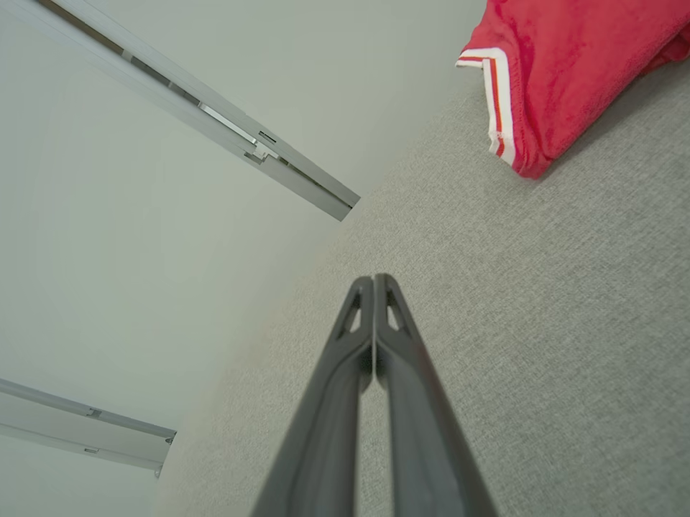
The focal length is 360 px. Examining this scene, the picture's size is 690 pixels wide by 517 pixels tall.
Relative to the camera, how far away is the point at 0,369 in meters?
0.985

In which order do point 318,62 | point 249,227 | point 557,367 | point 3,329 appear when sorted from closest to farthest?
point 557,367 → point 318,62 → point 249,227 → point 3,329

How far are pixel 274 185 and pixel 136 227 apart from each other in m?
0.325

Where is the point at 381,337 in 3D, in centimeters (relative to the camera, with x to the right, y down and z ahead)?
(0.8, 1.8, 8.0)

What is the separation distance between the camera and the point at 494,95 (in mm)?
222

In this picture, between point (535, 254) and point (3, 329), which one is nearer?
point (535, 254)

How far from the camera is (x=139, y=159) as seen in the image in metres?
0.720

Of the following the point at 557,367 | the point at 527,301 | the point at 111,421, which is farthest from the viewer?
the point at 111,421

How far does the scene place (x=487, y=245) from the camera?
0.741 feet

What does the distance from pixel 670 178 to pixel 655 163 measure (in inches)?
0.49

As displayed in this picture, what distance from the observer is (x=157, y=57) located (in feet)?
2.057

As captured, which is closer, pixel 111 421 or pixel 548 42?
pixel 548 42

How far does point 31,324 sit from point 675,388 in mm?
1250

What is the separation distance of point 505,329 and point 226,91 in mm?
667

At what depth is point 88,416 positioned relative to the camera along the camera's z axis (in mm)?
1139

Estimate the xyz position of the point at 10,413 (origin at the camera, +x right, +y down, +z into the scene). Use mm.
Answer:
(-989, 458, 1040)

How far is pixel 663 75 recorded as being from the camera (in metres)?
0.180

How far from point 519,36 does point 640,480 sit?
25.3cm

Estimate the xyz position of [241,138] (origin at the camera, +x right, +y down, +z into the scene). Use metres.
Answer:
(-0.205, -0.240, 0.714)

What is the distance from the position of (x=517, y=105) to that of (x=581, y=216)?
7.8 centimetres

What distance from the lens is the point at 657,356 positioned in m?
0.131

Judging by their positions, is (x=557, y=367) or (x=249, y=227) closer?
(x=557, y=367)

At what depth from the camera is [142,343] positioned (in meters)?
1.002
